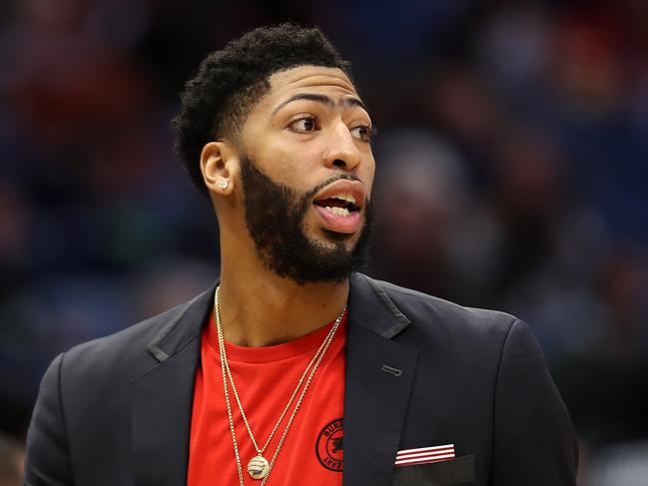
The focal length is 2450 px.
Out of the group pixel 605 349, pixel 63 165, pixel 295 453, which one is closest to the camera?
pixel 295 453

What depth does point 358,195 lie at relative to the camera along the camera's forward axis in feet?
20.7

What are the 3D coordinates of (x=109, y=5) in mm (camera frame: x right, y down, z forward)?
(-1390, -1539, 15844)

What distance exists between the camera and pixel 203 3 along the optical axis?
53.3 feet

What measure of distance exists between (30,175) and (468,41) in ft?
11.8

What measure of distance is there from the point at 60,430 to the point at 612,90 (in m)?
10.4

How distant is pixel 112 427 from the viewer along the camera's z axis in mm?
6367

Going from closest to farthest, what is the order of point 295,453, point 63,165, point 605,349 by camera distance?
point 295,453 < point 605,349 < point 63,165

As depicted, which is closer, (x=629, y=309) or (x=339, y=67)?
(x=339, y=67)

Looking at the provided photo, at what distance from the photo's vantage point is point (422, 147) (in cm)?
1459

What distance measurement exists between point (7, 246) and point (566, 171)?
3.68 meters

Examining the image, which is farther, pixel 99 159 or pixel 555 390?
pixel 99 159

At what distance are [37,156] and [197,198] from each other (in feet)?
3.40

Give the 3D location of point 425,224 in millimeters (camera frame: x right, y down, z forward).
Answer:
(530, -99, 12742)

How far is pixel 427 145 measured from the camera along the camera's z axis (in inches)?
579

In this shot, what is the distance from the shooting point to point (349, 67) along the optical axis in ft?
22.5

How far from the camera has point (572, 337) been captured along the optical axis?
42.3 ft

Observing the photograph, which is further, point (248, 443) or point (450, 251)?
point (450, 251)

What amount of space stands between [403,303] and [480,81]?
9.66 meters

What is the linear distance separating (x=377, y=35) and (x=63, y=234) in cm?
352

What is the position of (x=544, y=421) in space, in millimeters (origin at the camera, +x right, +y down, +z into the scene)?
(536, 434, 5945)

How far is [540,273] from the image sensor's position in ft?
43.9

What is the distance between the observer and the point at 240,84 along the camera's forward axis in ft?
21.7
